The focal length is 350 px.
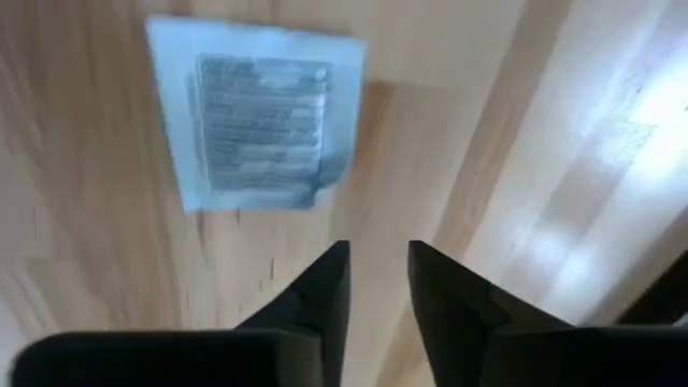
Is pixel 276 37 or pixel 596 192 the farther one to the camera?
pixel 596 192

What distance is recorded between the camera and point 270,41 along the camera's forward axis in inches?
3.61

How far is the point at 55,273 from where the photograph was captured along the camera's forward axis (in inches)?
5.10

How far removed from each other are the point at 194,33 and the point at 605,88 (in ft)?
0.42

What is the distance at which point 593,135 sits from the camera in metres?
0.13

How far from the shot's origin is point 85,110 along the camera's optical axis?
95 mm

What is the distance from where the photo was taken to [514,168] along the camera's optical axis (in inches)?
5.18

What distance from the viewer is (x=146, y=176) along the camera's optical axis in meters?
0.11

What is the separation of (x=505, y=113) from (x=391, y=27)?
0.163 feet

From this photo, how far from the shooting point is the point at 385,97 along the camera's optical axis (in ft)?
0.35

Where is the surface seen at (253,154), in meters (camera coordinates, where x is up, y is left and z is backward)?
(0.013, 0.032, -0.111)

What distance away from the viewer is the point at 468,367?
65 mm

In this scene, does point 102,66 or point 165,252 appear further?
point 165,252

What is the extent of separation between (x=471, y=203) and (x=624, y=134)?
61mm

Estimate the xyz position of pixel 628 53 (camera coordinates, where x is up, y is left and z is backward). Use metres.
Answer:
(0.044, -0.088, -0.109)

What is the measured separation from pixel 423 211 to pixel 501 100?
0.05m

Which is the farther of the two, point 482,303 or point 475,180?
point 475,180

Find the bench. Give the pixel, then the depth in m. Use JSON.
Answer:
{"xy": [516, 128], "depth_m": 0.121}

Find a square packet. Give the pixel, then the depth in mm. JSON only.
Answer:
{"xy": [258, 128], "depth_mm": 106}
